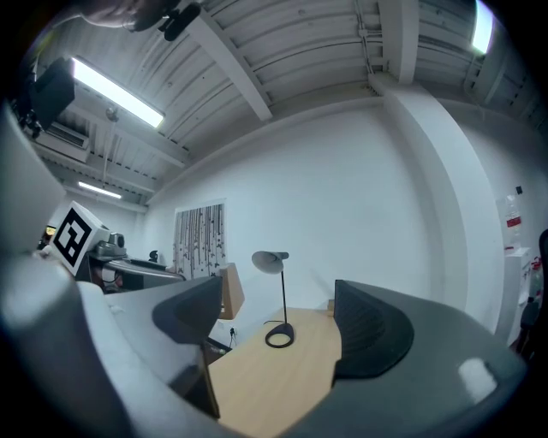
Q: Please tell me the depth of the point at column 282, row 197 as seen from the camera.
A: 1.15 metres
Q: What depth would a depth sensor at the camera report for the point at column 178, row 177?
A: 2.18 metres
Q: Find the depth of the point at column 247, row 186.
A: 1.36 metres
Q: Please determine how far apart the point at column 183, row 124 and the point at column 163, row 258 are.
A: 2.41 metres
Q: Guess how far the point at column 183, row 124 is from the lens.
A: 1.50 metres
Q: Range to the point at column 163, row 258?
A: 1.98 metres
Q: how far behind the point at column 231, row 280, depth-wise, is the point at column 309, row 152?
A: 0.98 metres
